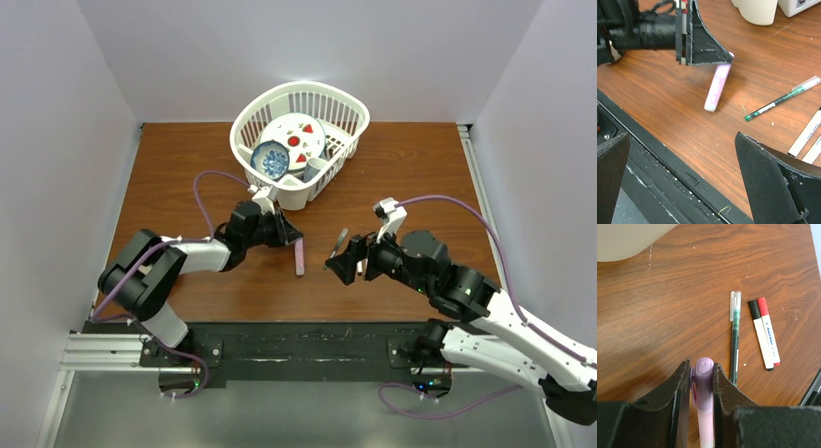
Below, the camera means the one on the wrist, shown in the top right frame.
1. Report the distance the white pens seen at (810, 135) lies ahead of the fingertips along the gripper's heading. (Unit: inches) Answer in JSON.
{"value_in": 3.3}
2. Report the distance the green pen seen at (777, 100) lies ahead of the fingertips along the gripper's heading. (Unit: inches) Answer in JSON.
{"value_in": 5.9}
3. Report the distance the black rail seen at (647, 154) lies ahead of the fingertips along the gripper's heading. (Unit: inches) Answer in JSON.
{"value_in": 4.9}
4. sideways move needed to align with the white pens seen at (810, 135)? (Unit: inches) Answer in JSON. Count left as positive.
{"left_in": -8.3}
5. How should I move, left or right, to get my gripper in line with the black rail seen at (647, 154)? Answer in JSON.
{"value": "left"}
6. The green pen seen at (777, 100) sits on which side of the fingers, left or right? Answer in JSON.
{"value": "right"}
